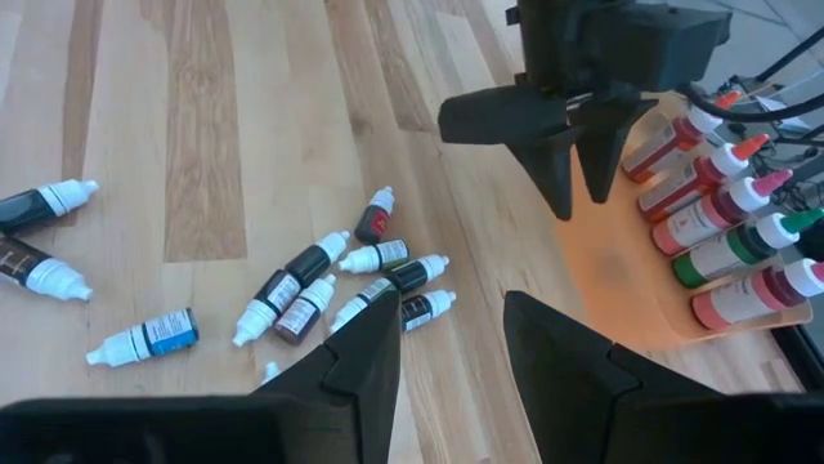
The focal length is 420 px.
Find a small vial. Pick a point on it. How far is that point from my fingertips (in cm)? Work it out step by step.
Where the fingertips would meet: pixel (453, 305), depth ≈ 10.9 cm
Small vial: pixel (168, 333), depth ≈ 21.2 cm
Ahead = object depth − fingertip depth = 21.2 − 10.9 = 10.3 cm
Right of the fingertips ≈ -13.6 cm
Down from the fingertips ≈ 3.2 cm
Distance = √(ahead² + right² + down²) = √(10.3² + (-13.6)² + 3.2²) = 17.4 cm
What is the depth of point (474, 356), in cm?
28.9
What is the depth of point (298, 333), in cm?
23.6
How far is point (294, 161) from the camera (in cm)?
31.1
